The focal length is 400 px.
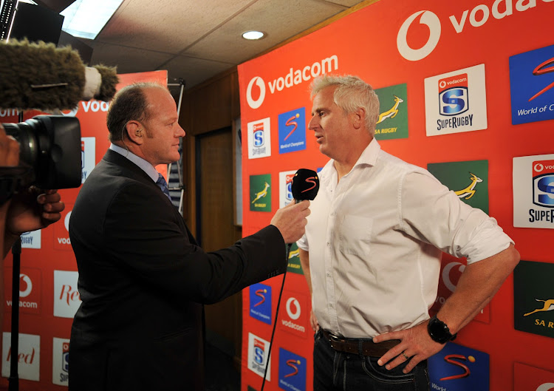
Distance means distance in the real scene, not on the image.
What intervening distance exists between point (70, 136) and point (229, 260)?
532 mm

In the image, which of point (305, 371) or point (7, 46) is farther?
point (305, 371)

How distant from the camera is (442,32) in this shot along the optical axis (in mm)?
1595

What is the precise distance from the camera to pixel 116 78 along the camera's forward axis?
2.58 ft

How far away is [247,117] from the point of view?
108 inches

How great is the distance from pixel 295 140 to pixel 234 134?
71.7 inches

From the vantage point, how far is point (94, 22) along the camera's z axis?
2988 mm

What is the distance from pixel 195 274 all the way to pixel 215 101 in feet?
11.5

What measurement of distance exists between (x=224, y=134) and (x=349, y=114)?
3.00 m

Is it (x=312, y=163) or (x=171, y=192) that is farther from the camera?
(x=171, y=192)

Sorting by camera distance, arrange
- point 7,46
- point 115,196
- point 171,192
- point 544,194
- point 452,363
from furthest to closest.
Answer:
point 171,192
point 452,363
point 544,194
point 115,196
point 7,46

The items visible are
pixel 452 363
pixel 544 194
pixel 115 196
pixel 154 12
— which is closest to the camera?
pixel 115 196

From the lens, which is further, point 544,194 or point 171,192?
point 171,192

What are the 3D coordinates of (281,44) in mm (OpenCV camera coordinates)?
(41, -1298, 3455)

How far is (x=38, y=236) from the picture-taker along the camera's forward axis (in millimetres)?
3033

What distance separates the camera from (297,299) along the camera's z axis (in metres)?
2.35

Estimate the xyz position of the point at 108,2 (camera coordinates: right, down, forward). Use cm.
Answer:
(-112, -128, 266)

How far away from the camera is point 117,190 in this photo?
3.67 feet

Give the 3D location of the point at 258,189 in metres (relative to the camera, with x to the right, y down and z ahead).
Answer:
(-0.12, -0.04, 2.66)

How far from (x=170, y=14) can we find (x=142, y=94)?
1.79m

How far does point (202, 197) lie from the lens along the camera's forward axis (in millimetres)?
4828

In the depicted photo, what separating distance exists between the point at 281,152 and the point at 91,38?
201 centimetres

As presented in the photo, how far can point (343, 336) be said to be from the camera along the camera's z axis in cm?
145
